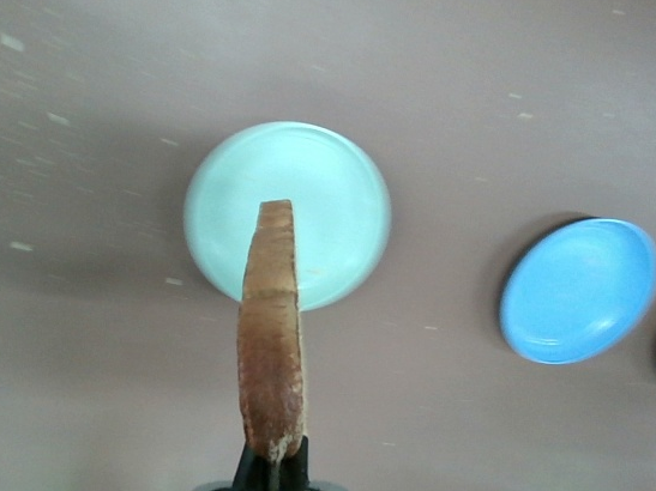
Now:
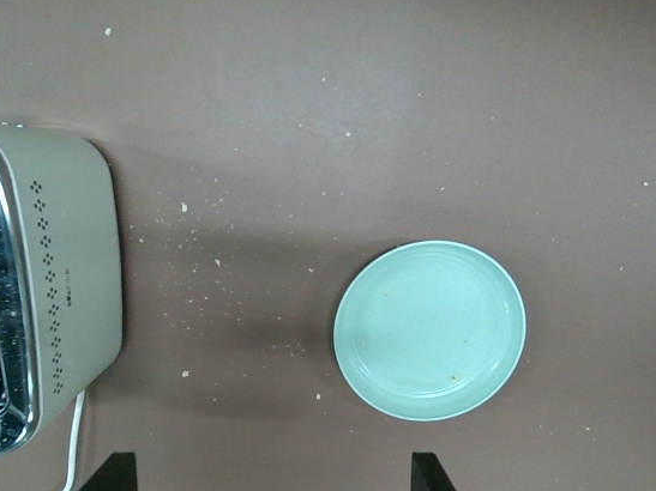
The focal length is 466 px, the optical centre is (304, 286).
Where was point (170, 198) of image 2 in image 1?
out of view
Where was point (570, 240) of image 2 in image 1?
[437, 142]
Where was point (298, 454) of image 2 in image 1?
[149, 339]
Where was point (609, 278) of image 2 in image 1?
[466, 186]
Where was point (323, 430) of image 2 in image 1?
[176, 315]
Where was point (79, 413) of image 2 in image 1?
out of view
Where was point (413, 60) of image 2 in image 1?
out of view
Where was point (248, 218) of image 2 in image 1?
[94, 68]
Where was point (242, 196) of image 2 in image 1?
[87, 39]
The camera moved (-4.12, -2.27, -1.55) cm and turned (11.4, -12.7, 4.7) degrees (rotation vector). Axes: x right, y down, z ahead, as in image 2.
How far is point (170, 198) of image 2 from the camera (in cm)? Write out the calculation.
Same point in image 1: out of view, so can't triangulate
Depth ≈ 47.6 cm
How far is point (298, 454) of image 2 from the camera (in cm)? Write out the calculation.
Same point in image 1: (149, 339)
Lens distortion: small
With the camera's turn undone = (149, 339) rotated by (-11.4, 12.7, -4.7) degrees = (262, 440)
Parallax in x = 262 - 298 = -36 px
Pixels from centre = 262 - 304 = -42 px
Depth = (focal length * move right - pixels from centre * move ahead) / parallax = (466 * (-4.12) - (-42) * (-1.55)) / (-36) = (-1919.92 - 65.1) / (-36) = -1985.02 / (-36) = 55.1 cm
